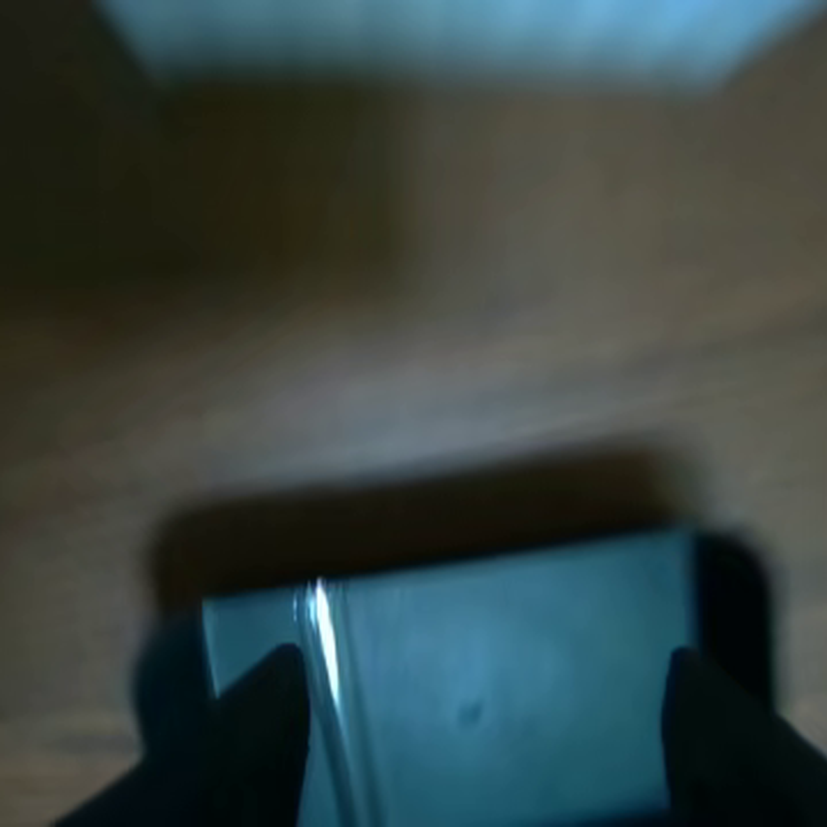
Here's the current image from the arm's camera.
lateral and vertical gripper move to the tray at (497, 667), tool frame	0.2 cm left, 11.2 cm down
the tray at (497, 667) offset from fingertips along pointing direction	11.5 cm
